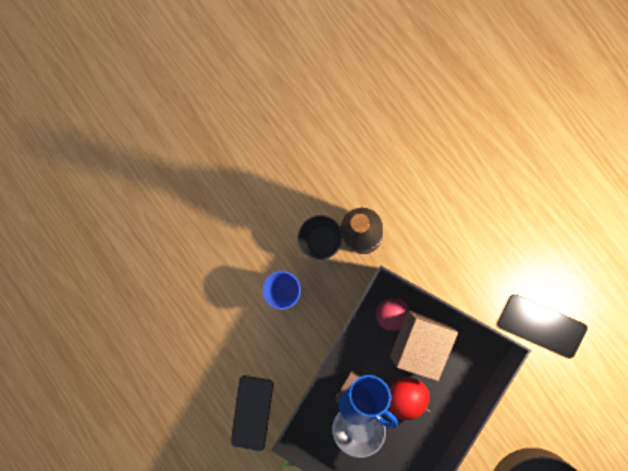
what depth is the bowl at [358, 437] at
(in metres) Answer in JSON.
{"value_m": 1.44}
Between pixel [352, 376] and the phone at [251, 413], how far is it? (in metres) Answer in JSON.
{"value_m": 0.24}
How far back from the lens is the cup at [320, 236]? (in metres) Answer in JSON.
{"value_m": 1.55}
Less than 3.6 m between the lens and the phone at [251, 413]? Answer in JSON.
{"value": true}
